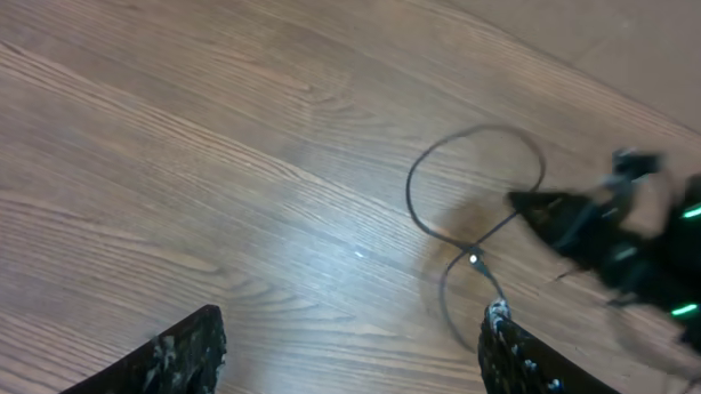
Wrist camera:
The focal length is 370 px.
Q: Let me know the depth of the spot at pixel (626, 41). In cm, please. Use a full sentence.
A: The camera sees the spot at pixel (626, 41) at a depth of 58.2 cm.
Q: what depth is the spot at pixel (230, 69) at
In cm, please. Use a full sentence.
A: The camera is separated from the spot at pixel (230, 69) by 52.9 cm.
Q: the depth at the spot at pixel (183, 181) (cm)? Use a full sentence.
A: Relative to the camera, the spot at pixel (183, 181) sits at a depth of 48.6 cm.
Q: how far away is the spot at pixel (580, 123) from the camera in this shot
In cm, please. Use a full sentence.
A: The distance from the camera to the spot at pixel (580, 123) is 64.0 cm.
Q: How far would I have to move to get from the spot at pixel (230, 69) to the spot at pixel (400, 274) in a straight line (cm)? Use a full sentence.
A: A straight line from the spot at pixel (230, 69) to the spot at pixel (400, 274) would be 37.7 cm long.
Q: What's the camera depth reading for the spot at pixel (212, 103) (cm)? Use a full sentence.
A: The spot at pixel (212, 103) appears at a camera distance of 51.4 cm.
